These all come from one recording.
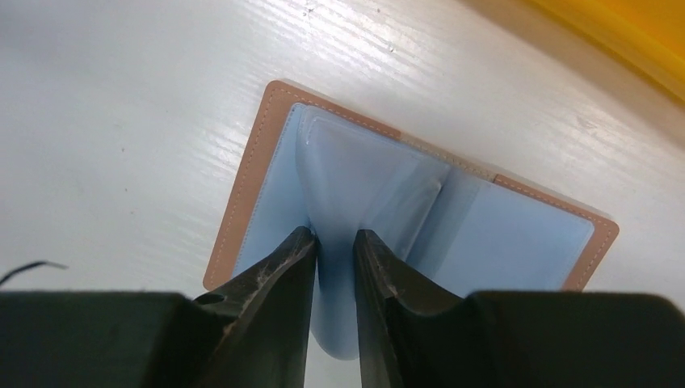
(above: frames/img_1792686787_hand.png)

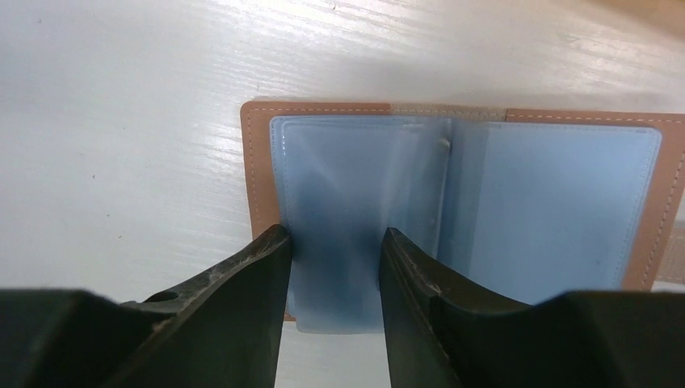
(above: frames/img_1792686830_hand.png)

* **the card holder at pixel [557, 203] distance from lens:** 14 cm
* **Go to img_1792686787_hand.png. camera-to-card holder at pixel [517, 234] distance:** 15 cm
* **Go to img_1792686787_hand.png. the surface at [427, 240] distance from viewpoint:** 15 cm
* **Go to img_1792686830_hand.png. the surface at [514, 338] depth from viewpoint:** 4 cm
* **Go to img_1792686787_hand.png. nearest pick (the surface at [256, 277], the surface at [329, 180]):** the surface at [256, 277]
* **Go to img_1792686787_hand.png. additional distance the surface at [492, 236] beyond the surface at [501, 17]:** 2 cm
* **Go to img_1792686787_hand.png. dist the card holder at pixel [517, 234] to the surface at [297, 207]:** 10 cm
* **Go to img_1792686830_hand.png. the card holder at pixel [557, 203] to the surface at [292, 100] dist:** 11 cm
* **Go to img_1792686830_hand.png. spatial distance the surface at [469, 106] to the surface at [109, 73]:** 14 cm
